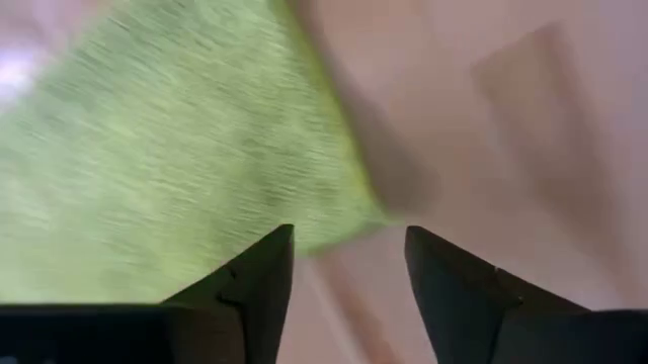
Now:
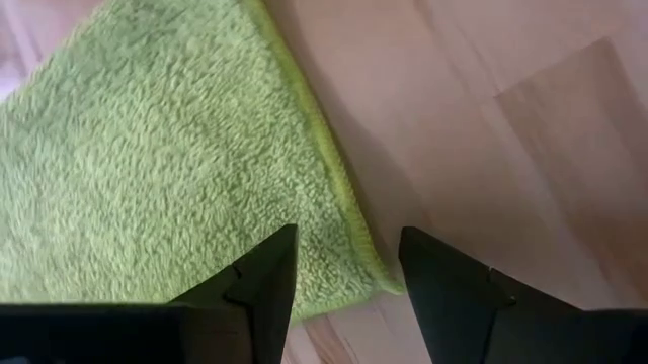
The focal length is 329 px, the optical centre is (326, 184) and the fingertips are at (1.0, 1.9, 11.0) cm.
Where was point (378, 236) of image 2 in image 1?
[374, 178]
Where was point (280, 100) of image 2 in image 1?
[296, 72]
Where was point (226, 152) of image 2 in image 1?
[245, 113]
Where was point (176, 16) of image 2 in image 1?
[205, 2]
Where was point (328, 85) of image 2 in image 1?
[334, 62]
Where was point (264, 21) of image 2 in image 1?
[287, 13]
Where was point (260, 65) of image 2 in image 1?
[279, 44]
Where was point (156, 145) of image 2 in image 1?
[184, 108]
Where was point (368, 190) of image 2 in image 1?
[365, 142]
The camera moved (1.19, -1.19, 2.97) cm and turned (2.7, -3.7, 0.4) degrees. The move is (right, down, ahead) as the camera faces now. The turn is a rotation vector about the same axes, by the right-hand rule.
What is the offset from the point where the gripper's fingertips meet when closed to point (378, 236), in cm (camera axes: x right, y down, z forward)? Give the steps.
Same point in image 1: (374, 178)
Lens distortion: small
With the camera's turn undone = (374, 178) rotated by (-2.7, 3.7, -0.4) degrees = (396, 193)
Disparity in y = 193 - 236 = -43 px
Pixels from centre = 193 - 184 = 9 px
Depth = (focal length × move down - pixels from centre × move ahead) / disparity = (329 × (-1.19) - 9 × 2.97) / (-43) = (-391.51 - 26.73) / (-43) = -418.24 / (-43) = 9.7 cm
Right of the camera = (x - centre x) × depth / focal length = (378 - 326) × 9.7 / 329 = 1.5 cm
Down from the camera = (y - centre y) × depth / focal length = (236 - 184) × 9.7 / 329 = 1.5 cm
Offset = (right, down, depth) - fingertips = (1.5, 1.5, 9.7) - (1.0, 1.9, 11.0) = (0.5, -0.4, -1.3) cm
If I closed now, would that point be between the fingertips? yes
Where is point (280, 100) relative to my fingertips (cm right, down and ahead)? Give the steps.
Same point in image 1: (296, 72)
Lens distortion: small
With the camera's turn undone = (296, 72) rotated by (-2.7, 3.7, -0.4) degrees = (317, 90)
Disparity in x = 317 - 280 = 37 px
Pixels from centre = 317 - 326 = -9 px
Depth = (focal length × move right - pixels from centre × move ahead) / disparity = (329 × 1.19 - (-9) × 2.97) / 37 = (391.51 - (-26.73)) / 37 = 418.24 / 37 = 11.3 cm
Right of the camera = (x - centre x) × depth / focal length = (280 - 326) × 11.3 / 329 = -1.6 cm
Down from the camera = (y - centre y) × depth / focal length = (100 - 184) × 11.3 / 329 = -2.9 cm
Offset = (right, down, depth) - fingertips = (-1.6, -2.9, 11.3) - (1.0, 1.9, 11.0) = (-2.6, -4.8, 0.3) cm
If I closed now, would that point be between the fingertips? no
